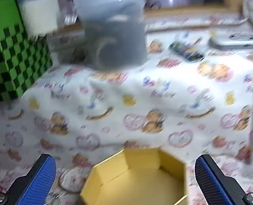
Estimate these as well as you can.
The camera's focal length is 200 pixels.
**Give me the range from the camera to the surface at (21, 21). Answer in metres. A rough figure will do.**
The surface at (21, 21) sits about 0.25 m away.

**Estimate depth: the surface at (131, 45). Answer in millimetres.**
I'd say 243 mm.

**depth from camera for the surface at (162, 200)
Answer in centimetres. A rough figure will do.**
22 cm or so.

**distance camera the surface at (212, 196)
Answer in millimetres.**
The surface at (212, 196) sits about 84 mm away.

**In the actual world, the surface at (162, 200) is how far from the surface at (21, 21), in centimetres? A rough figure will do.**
Around 31 cm.

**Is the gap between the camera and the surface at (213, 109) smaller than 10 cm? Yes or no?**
No.

